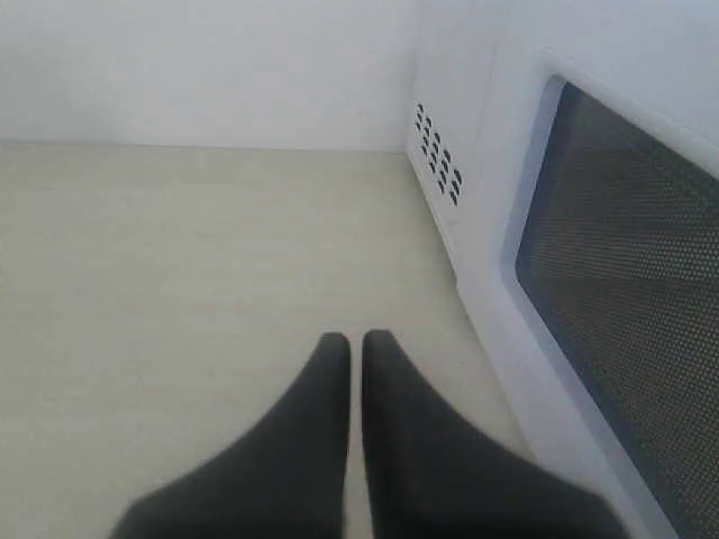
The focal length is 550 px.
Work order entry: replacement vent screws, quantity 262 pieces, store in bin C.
Tell me how far into the scene the spot at (19, 140) sits, measured from the camera. (Unit: millimetres) Digits only. 586
How far away from the viewer does the spot at (262, 237) sit in millimetres? Digits only. 468
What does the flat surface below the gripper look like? It is a plain, smooth, beige surface with nothing lying on it.
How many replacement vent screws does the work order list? The work order lists 262 pieces.
How far from the pale wall seen at (202, 66) is the spot at (716, 82) in millimetres? Digits only. 486
So how far away from us is the pale wall seen at (202, 66) in this picture in millimetres? Digits only. 560
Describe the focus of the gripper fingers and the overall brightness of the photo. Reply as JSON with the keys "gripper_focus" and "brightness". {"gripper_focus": "blurry", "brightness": "moderate"}
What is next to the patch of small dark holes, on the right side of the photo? A dark mesh panel with a pale frame is next to the holes, nearer the camera.
